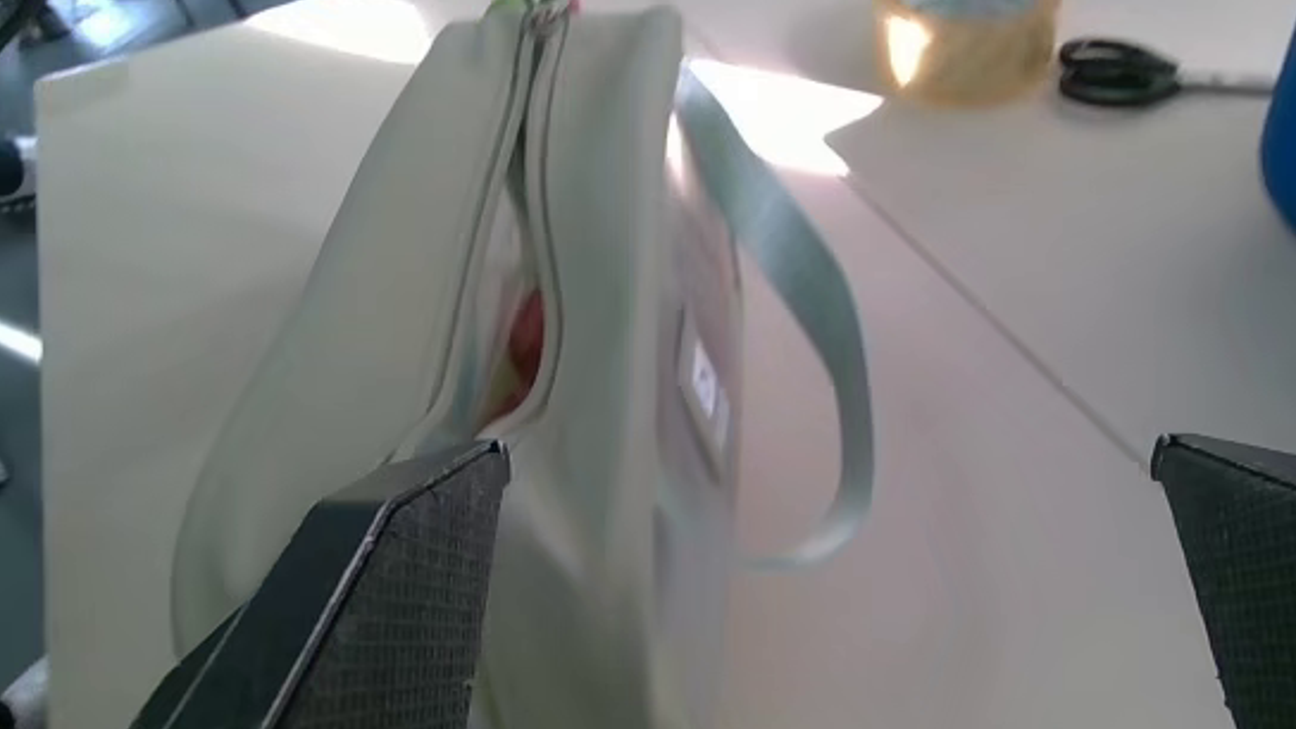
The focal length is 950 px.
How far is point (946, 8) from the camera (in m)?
0.533
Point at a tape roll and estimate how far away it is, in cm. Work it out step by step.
Location: (961, 13)
Opposite edges: (875, 26), (1054, 26)
Size in pixels = 1054 - 875 = 179 px
Physical size ~ 9.4 cm
Distance from the camera = focal length * physical size / size in pixels = 950 * 9.4 / 179 = 49.9 cm
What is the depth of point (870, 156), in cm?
49.3
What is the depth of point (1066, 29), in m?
0.568
